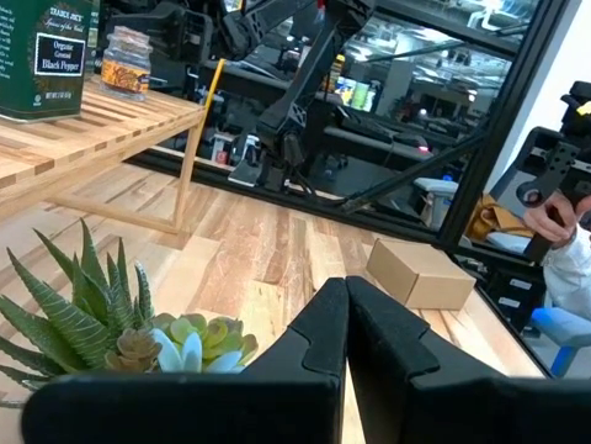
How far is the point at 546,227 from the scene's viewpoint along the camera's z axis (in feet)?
1.577

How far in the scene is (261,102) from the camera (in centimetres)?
117.5

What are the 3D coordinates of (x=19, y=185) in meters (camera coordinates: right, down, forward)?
(-0.111, -0.015, 0.159)

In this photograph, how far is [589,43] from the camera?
2.229 meters

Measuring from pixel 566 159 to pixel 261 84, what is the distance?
0.853 meters

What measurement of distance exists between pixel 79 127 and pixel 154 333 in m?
0.136

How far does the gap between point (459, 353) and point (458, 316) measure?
52.5 centimetres

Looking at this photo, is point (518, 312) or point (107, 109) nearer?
point (107, 109)

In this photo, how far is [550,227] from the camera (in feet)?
1.574

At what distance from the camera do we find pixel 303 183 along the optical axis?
78.8 cm

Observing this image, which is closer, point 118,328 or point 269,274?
point 118,328

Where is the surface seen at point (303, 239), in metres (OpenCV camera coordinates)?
(0.013, 0.029, 0.637)

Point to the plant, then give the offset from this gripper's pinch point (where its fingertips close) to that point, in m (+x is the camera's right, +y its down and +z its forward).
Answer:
(129, 323), offset (-0.091, 0.028, 0.082)

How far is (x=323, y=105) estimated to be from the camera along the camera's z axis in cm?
110.1

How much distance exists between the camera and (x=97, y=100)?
324mm

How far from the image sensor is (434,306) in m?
0.530

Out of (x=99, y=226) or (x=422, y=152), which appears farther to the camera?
(x=422, y=152)

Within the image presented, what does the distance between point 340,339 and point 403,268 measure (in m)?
0.476
